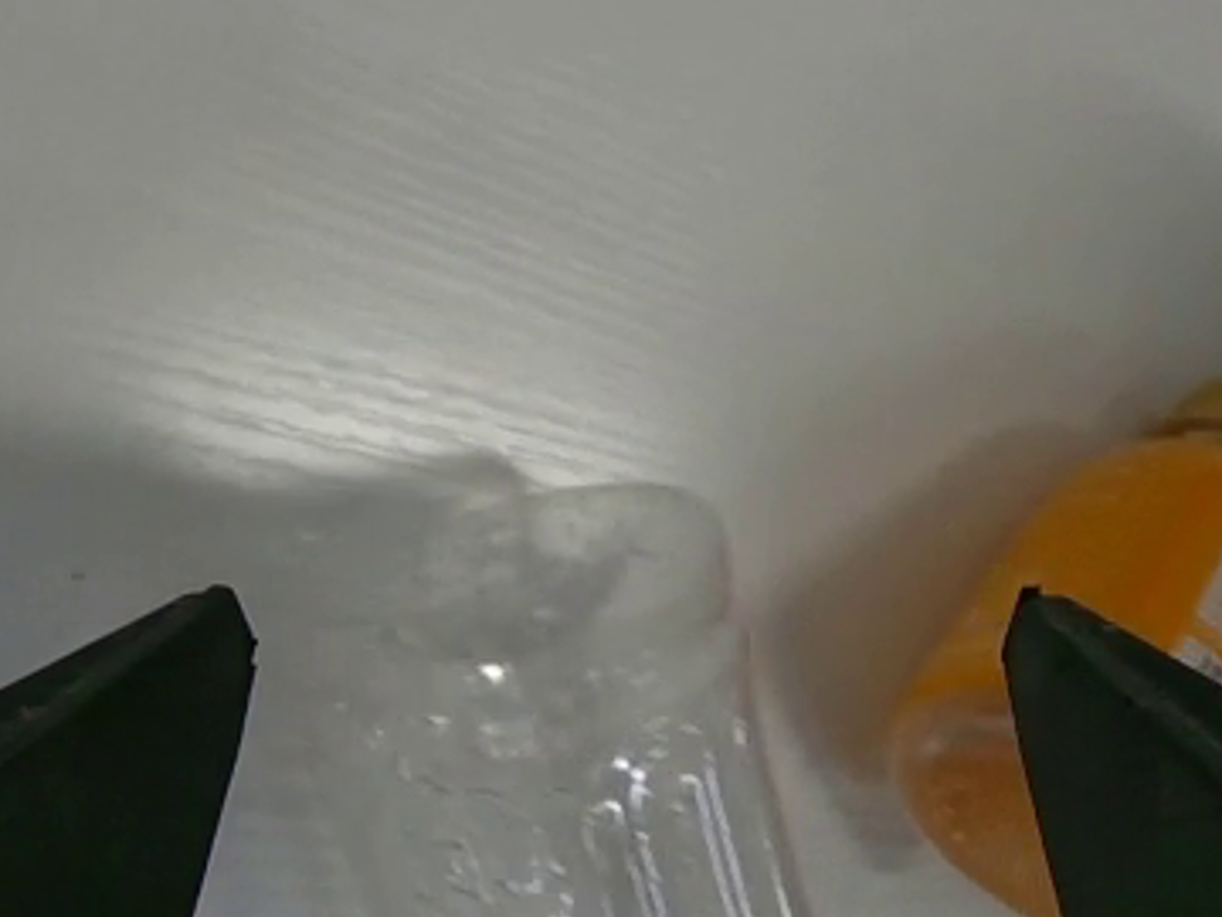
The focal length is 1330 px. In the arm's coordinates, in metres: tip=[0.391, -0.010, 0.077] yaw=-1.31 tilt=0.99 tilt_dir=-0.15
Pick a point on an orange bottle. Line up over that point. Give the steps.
Orange bottle: pixel (1193, 534)
Going straight down, the gripper lands at: (398, 579)
Offset right in the picture ~ 0.125 m
Offset up in the picture ~ 0.005 m
Picture right, in the arm's axes = (cos(yaw), sin(yaw)) = (cos(-1.31), sin(-1.31)) = (0.258, -0.966)
Picture up, in the arm's axes = (-sin(yaw), cos(yaw)) = (0.966, 0.258)
Move = offset right * picture right + offset up * picture up = 0.125 * (0.258, -0.966) + 0.005 * (0.966, 0.258) = (0.037, -0.119) m
Target = tip + move = (0.391, -0.010) + (0.037, -0.119) = (0.428, -0.129) m
Length of the move = sqrt(0.037**2 + (-0.119)**2) = 0.125 m
Lined up before the move (within 0.02 m)? 0.125 >= 0.02, so no
